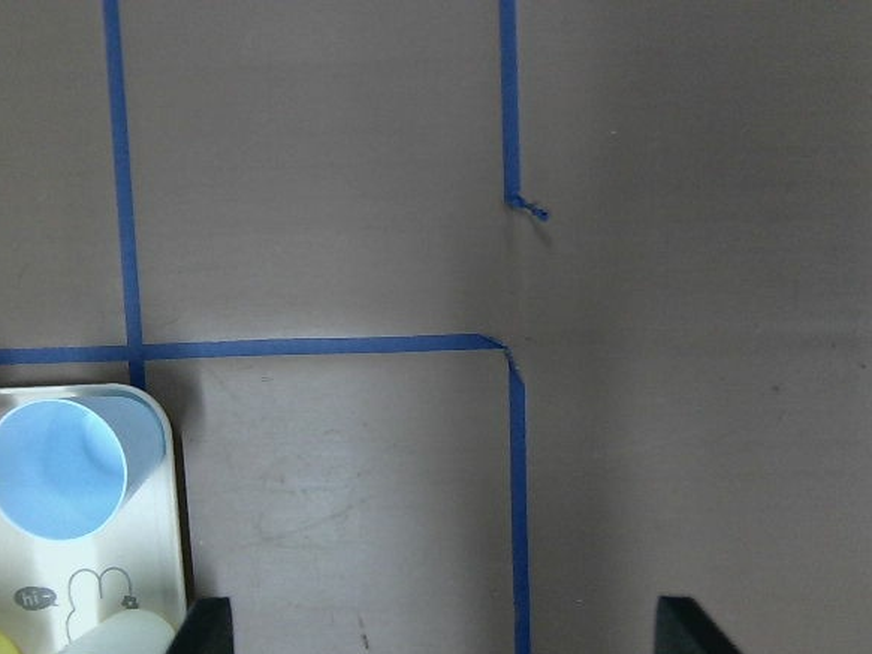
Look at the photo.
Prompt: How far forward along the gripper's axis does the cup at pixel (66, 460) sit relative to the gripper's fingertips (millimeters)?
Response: 261

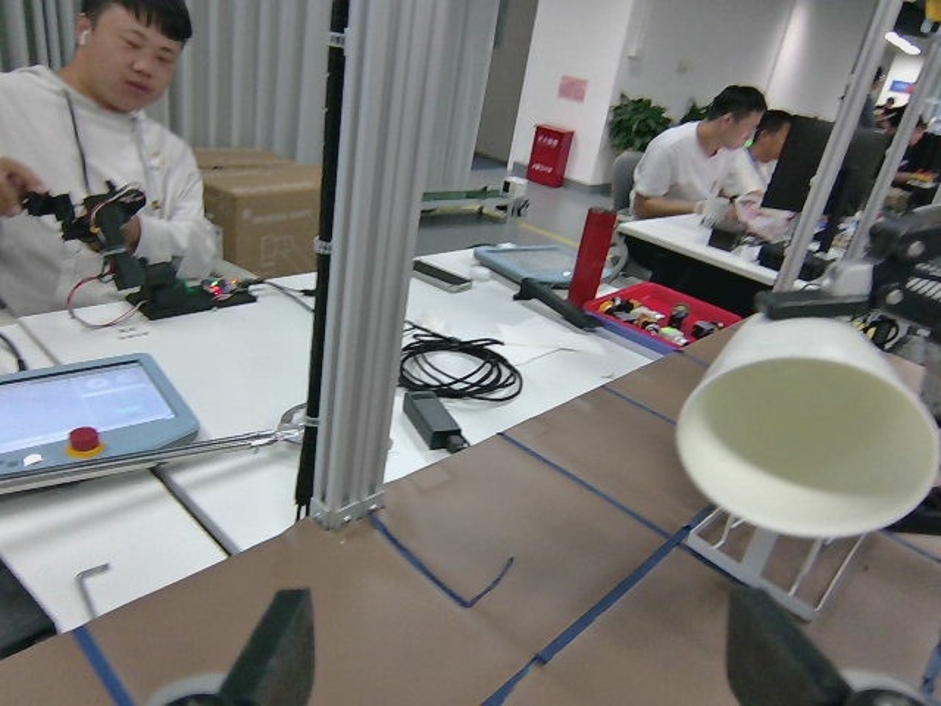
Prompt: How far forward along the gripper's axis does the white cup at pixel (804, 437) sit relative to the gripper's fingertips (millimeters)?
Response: 140

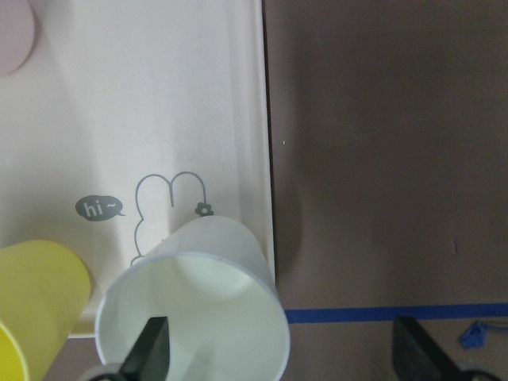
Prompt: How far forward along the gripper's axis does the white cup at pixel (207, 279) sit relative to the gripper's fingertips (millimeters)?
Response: 68

